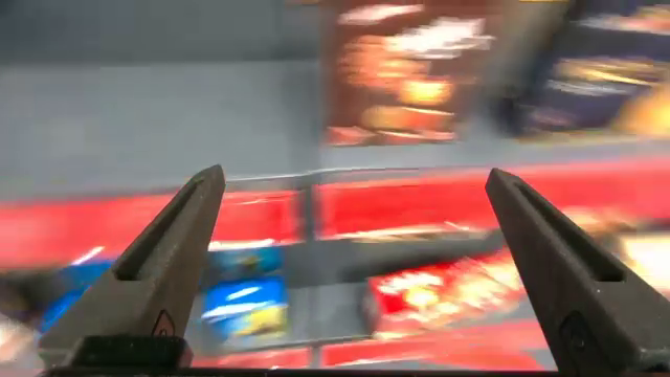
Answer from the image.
Estimate the depth separation of the point at (369,272) relative to the spot near (403,68). Tell me briefly.
=> Just about 0.423 metres.
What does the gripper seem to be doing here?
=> It seems to be moving in front of store-style shelves, perhaps to pick up or place a packaged item.
How much is the distance from the spot near (403,68) to the point at (615,112)? Tell me briefly.
=> Around 0.168 metres.
Please tell me the depth of the point at (255,348) as seen from the camera. Tell me briefly.
=> Looks like 0.541 metres.
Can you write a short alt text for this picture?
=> A blurry view between dark gripper fingers of colourful packages on grey shelves with red edging.
What's the range from the camera to the red strip near (420,204)? Tell me briefly.
=> Approximately 0.241 metres.
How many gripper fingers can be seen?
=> There are two gripper fingers.
